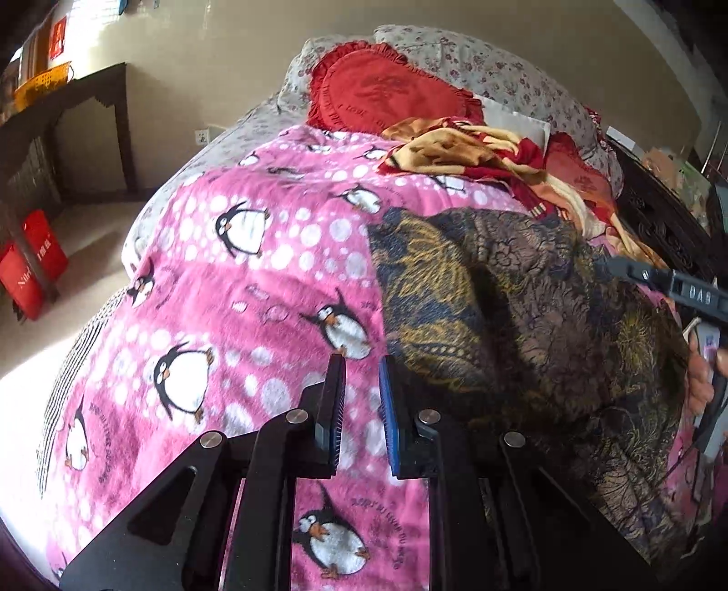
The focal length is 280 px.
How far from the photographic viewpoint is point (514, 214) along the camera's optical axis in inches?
9.75

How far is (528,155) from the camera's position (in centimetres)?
31.1

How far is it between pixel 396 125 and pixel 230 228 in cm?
43.9

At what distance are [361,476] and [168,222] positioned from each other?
275 millimetres

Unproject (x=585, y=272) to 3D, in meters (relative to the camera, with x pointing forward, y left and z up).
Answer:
(0.247, -0.262, 0.029)

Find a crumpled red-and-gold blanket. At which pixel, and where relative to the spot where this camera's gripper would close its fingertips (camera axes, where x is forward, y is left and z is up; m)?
(478,154), offset (0.159, -0.145, 0.210)

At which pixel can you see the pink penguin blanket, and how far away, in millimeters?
[255, 291], 197 millimeters

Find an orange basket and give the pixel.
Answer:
[41, 82]

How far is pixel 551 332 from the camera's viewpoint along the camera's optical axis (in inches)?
7.81

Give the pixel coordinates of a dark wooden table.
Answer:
[73, 88]

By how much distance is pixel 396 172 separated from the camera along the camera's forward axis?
0.295m

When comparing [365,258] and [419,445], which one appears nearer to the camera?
[419,445]

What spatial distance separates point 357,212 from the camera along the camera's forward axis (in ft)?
0.787

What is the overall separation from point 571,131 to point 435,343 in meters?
1.070

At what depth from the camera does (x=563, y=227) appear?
0.239 m

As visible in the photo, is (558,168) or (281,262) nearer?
(281,262)

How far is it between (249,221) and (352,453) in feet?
0.657

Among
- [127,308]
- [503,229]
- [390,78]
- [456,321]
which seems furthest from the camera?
[390,78]

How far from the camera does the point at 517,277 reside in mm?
212

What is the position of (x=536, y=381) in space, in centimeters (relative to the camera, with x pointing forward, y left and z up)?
(17.8, -13.6, -6.4)

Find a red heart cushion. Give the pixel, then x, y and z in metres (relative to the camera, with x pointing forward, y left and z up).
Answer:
(387, 95), at (0.534, -0.065, 0.478)

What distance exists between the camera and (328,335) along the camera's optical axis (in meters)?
0.186
